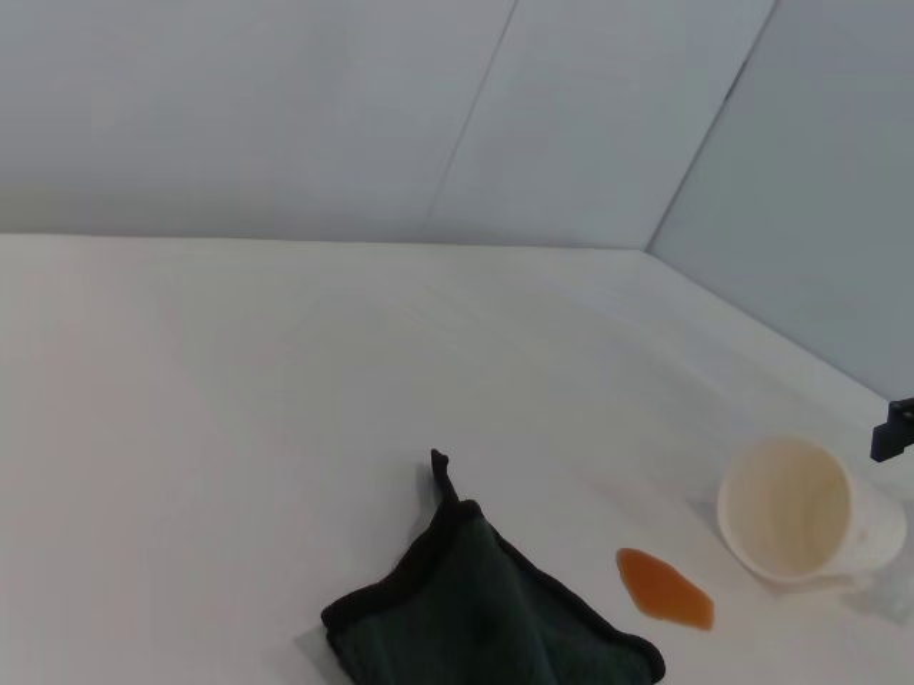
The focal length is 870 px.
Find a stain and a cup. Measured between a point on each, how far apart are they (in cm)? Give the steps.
Stain: at (664, 588), depth ≈ 39.4 cm
Cup: at (800, 511), depth ≈ 43.9 cm
Gap across the image ≈ 8.3 cm
Depth gap = 43.9 - 39.4 = 4.5 cm
Distance = sqrt(gap across the image^2 + depth gap^2) = sqrt(8.3^2 + 4.5^2) = 9.4 cm
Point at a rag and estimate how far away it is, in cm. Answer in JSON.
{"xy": [479, 615], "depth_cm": 30.0}
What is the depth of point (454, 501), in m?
0.371
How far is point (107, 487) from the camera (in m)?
0.298
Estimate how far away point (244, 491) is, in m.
0.326
